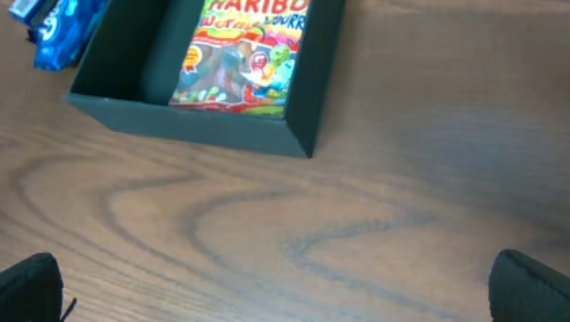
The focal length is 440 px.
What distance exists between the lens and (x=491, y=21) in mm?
369

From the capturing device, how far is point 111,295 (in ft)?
1.230

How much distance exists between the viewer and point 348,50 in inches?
15.56

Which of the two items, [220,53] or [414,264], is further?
[220,53]

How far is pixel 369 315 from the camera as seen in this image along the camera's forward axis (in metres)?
0.320

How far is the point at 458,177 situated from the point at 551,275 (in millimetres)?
266

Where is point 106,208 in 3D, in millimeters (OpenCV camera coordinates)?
(-165, 43, 405)

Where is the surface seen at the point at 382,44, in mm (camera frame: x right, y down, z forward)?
(86, -104, 389)

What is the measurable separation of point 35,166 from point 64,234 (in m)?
0.089

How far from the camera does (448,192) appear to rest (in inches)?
13.13

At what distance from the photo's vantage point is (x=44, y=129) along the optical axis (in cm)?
45.8

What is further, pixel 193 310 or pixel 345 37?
pixel 345 37

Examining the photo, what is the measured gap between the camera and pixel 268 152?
0.378 meters

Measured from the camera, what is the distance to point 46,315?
0.093 m

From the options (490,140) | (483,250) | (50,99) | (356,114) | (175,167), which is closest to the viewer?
(483,250)

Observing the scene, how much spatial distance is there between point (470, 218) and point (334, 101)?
0.141m

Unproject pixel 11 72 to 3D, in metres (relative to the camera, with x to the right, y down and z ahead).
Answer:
(-0.325, -0.105, 0.501)

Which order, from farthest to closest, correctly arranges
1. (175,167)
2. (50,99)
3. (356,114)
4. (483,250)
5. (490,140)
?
(50,99) > (175,167) > (356,114) > (490,140) > (483,250)

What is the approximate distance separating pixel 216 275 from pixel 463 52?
0.273 m

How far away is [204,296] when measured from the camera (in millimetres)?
355

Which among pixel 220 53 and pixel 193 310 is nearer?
pixel 193 310

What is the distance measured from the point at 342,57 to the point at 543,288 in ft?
1.102

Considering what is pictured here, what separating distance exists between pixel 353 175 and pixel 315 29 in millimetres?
119
